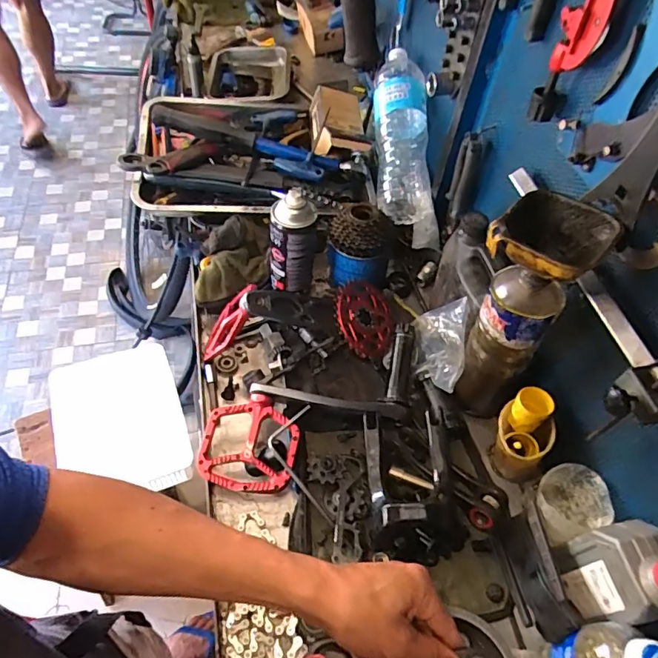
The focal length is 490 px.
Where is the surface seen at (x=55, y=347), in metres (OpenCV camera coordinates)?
(-0.983, 0.065, 1.780)

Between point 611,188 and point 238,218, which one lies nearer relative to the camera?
point 611,188

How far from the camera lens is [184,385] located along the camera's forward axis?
5.286ft

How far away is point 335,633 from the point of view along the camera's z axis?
0.367 metres

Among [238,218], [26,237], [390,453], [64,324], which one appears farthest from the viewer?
[26,237]

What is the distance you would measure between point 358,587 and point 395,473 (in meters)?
0.237

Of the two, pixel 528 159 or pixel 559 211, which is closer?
pixel 559 211

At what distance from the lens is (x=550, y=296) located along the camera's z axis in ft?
1.698

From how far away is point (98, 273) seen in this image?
1.980 m

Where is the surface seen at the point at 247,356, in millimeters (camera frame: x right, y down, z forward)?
(-120, 41, 732)

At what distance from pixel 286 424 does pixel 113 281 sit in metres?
1.589

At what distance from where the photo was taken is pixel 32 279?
193.0cm

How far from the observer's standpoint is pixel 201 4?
56.32 inches

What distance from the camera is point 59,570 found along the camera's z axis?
374 millimetres

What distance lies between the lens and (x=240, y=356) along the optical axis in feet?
2.363

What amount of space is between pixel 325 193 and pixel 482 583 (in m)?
0.596

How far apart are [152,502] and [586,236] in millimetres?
455

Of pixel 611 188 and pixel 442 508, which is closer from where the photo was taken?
pixel 611 188

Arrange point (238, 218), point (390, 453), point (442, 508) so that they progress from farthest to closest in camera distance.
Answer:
point (238, 218) → point (390, 453) → point (442, 508)

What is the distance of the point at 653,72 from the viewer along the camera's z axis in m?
0.410

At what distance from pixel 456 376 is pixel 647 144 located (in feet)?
1.047

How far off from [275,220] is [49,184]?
206.0 centimetres

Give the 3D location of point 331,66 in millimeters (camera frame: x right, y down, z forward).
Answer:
(7, -710, 1337)
